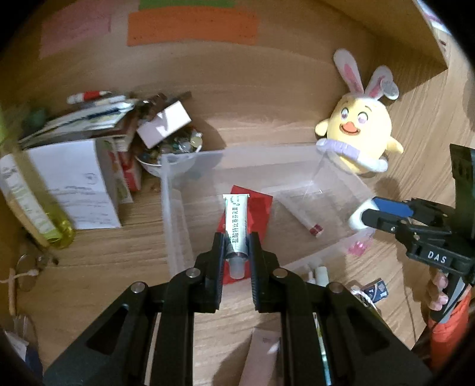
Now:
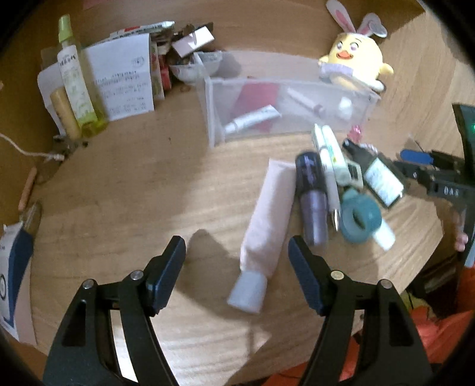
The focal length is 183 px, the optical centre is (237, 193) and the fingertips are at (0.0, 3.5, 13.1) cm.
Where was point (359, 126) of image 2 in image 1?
[364, 242]
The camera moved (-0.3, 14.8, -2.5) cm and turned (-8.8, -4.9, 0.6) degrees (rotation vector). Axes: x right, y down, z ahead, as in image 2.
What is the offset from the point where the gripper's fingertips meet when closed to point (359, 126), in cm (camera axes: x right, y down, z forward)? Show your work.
Same point in image 1: (364, 242)
Lens distortion: too large to triangulate
Estimated depth ≈ 23.5 cm
Right of the camera ≈ 19.8 cm
Down from the camera ≈ -10.9 cm
Offset = (right, down, depth) - fingertips = (19.8, -10.9, 23.5) - (0.0, 3.5, 13.1) = (19.8, -14.4, 10.4) cm
Between the fingers? no
